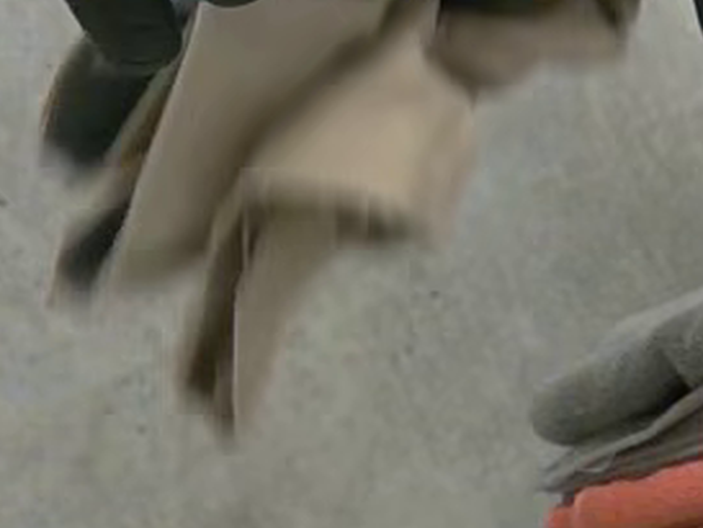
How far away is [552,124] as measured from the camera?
1.25 metres

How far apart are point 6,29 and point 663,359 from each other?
53.0 cm

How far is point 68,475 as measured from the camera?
713mm

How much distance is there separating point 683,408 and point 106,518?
400mm

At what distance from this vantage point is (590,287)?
120.4 cm

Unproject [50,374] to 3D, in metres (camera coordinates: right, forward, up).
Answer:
(-0.199, 0.728, -0.076)

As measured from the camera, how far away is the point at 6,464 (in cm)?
69.0

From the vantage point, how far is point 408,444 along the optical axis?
0.93 meters

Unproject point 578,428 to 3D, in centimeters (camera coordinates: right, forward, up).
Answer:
(14.5, 63.2, -10.6)

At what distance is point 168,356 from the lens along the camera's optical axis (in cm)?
79.1

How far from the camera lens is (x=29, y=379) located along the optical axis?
0.72m

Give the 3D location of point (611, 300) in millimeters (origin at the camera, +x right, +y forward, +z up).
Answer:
(323, 1226, -45)

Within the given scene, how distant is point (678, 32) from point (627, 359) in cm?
116.7

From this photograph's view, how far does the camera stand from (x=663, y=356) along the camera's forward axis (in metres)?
0.56

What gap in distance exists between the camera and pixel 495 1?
354 millimetres

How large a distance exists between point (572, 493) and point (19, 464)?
358mm
